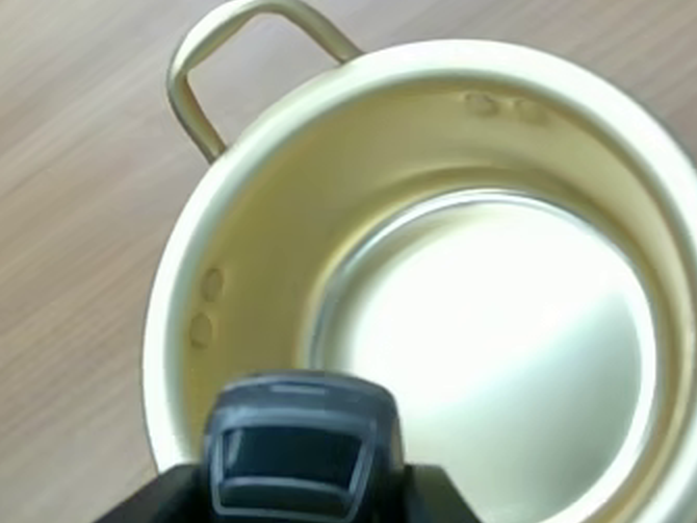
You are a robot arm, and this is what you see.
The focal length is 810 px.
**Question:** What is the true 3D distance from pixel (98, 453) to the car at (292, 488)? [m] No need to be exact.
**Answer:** around 0.25 m

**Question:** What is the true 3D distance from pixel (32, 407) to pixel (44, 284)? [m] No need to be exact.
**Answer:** around 0.05 m

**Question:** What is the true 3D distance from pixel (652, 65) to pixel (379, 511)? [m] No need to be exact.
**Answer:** around 0.22 m

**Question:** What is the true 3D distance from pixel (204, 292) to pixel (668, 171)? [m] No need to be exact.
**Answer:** around 0.14 m

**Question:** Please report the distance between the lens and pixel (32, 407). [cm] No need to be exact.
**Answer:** around 35 cm

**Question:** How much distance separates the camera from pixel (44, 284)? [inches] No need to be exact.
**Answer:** around 14 in

